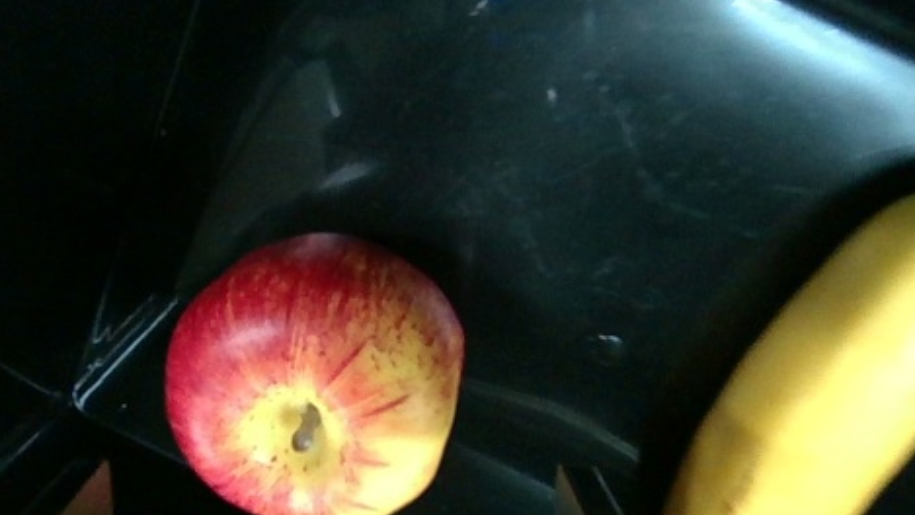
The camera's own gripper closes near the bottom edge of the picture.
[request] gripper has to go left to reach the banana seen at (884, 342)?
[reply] No
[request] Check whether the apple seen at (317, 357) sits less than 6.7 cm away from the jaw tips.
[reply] Yes
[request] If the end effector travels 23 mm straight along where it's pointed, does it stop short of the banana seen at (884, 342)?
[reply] No
